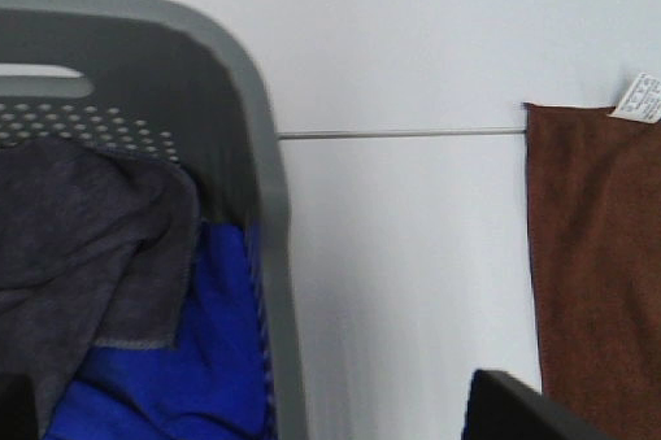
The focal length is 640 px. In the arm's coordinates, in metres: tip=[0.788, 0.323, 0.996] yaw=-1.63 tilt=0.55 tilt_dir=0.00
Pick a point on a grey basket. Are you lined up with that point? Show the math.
Grey basket: pixel (168, 88)
Spot straight below the gripper: (255, 386)
Gap right in the image ≈ -0.041 m
Gap up in the image ≈ 0.135 m
Image right, in the arm's axes = (cos(yaw), sin(yaw)) = (cos(-1.63), sin(-1.63)) = (-0.059, -0.998)
Image up, in the arm's axes = (-sin(yaw), cos(yaw)) = (0.998, -0.059)
Move = gap right × image right + gap up × image up = -0.041 × (-0.059, -0.998) + 0.135 × (0.998, -0.059) = (0.137, 0.033) m
Goal = tip + move = (0.788, 0.323) + (0.137, 0.033) = (0.925, 0.356) m
Distance to move = √(0.137² + 0.033²) = 0.141 m
Lined up (within 0.02 m)? 0.141 ≥ 0.02, so no
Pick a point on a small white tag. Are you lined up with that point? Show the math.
Small white tag: pixel (644, 103)
Spot straight below the gripper: (255, 386)
Gap right in the image ≈ 0.253 m
Gap up in the image ≈ 0.183 m
Image right, in the arm's axes = (cos(yaw), sin(yaw)) = (cos(-1.63), sin(-1.63)) = (-0.059, -0.998)
Image up, in the arm's axes = (-sin(yaw), cos(yaw)) = (0.998, -0.059)
Move = gap right × image right + gap up × image up = 0.253 × (-0.059, -0.998) + 0.183 × (0.998, -0.059) = (0.168, -0.263) m
Goal = tip + move = (0.788, 0.323) + (0.168, -0.263) = (0.956, 0.060) m
Distance to move = √(0.168² + (-0.263)²) = 0.312 m
Lined up (within 0.02 m)? 0.312 ≥ 0.02, so no
